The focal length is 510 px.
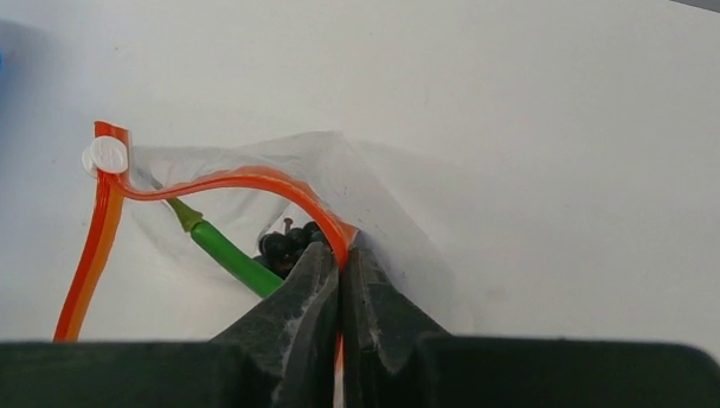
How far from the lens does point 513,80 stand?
1.619 ft

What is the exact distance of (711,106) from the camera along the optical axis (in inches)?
19.38

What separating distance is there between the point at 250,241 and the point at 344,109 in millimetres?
151

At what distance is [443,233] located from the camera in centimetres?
44.8

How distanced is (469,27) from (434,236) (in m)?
0.219

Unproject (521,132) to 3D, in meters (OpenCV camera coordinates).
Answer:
(0.151, -0.067, 0.478)

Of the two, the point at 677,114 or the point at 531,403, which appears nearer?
the point at 531,403

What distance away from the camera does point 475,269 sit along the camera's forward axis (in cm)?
43.9

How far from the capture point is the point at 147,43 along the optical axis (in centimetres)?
49.3

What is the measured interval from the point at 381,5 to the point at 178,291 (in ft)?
1.107

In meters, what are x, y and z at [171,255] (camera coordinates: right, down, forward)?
(-0.162, 0.044, 0.435)

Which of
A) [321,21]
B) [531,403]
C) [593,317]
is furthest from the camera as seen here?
[321,21]

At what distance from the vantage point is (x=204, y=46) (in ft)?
1.621

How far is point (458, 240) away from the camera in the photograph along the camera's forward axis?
1.464ft

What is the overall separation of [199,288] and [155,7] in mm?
290

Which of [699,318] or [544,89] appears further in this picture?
[544,89]

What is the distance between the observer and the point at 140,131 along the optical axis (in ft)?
1.530
